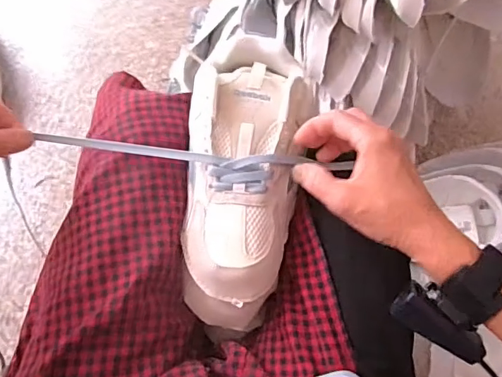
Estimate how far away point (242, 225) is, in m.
0.402
